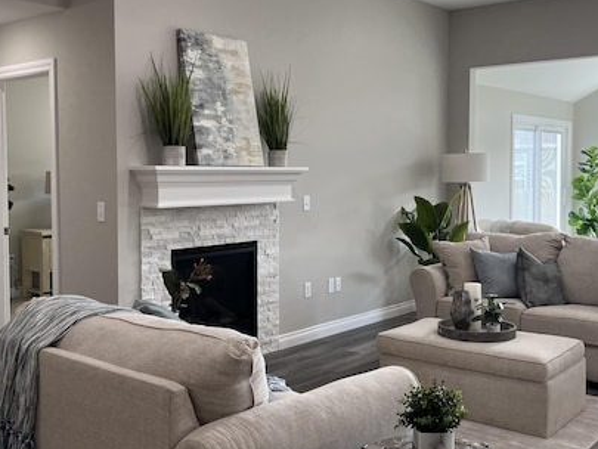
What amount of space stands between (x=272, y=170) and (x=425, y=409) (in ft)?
10.3

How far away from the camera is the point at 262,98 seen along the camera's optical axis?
17.2 feet

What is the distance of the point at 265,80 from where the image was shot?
5.27 metres

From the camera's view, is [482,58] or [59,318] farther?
[482,58]

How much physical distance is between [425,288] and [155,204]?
203 centimetres

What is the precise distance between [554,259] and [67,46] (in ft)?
11.8

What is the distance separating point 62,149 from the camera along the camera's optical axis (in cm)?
474

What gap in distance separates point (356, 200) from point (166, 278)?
2.94 metres

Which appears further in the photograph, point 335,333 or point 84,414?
point 335,333

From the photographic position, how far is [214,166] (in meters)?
4.69

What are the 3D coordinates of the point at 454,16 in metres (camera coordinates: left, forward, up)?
(-1.58, 7.28, 2.12)

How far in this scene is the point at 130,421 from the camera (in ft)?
6.91

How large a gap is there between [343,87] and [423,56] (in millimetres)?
1343

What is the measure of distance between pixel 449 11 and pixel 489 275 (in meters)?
3.36

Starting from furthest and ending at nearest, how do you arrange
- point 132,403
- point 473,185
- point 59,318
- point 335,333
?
point 473,185, point 335,333, point 59,318, point 132,403

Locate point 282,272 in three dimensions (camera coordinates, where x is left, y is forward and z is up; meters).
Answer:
(0.12, 5.55, -0.37)

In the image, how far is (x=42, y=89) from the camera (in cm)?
744

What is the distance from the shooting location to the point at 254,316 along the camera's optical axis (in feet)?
17.3

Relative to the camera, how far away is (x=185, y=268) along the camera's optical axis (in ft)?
15.7

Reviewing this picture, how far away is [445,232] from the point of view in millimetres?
6549

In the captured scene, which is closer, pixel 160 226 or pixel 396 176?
pixel 160 226

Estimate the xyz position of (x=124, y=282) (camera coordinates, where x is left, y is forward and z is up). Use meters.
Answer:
(1.06, 4.44, -0.35)

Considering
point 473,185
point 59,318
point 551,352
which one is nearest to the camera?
point 59,318
